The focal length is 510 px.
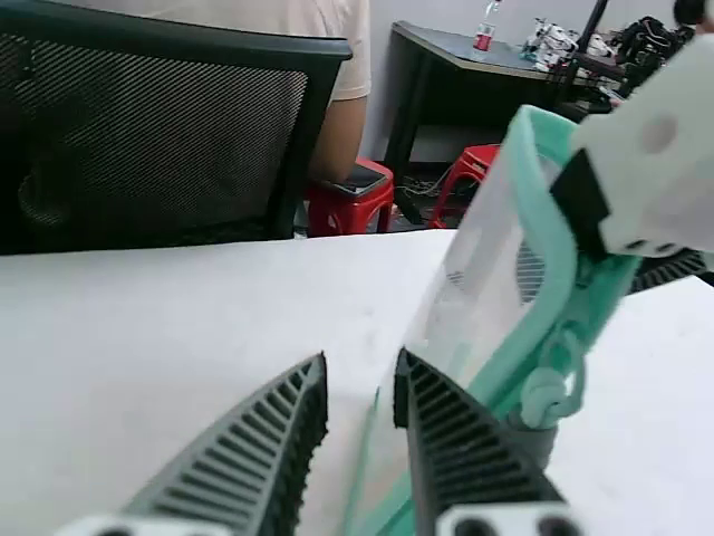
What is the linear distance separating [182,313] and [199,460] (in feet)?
1.045

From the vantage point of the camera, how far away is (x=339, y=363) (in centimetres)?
38.5

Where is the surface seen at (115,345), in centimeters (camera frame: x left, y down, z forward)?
(16.3, 5.8, 35.7)

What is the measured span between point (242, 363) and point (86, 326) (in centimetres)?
11.7

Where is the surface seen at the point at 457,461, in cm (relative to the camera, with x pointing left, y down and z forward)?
(-2.1, 3.8, 9.6)

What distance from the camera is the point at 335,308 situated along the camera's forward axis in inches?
17.09

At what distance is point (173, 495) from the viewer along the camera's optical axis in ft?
0.282

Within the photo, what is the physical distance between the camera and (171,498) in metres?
0.085

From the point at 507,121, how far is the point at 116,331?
2.297 m

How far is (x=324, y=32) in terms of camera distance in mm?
615

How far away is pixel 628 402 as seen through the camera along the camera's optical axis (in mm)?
432

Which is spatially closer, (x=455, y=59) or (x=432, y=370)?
(x=432, y=370)

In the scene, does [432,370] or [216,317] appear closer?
[432,370]

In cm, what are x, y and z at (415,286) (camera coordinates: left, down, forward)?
(-6.8, 2.3, 49.7)

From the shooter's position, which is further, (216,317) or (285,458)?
(216,317)

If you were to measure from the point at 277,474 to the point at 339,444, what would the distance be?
0.820 feet

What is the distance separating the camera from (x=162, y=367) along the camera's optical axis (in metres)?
0.346

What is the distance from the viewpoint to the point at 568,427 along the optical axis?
1.293 ft

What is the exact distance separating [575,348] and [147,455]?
0.794 ft

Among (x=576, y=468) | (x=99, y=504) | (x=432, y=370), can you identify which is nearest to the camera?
(x=432, y=370)

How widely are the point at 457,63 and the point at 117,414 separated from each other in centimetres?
176.4

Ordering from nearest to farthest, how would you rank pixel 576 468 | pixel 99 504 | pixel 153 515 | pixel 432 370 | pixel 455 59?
pixel 153 515
pixel 432 370
pixel 99 504
pixel 576 468
pixel 455 59

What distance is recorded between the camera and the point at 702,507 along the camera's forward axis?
350 mm
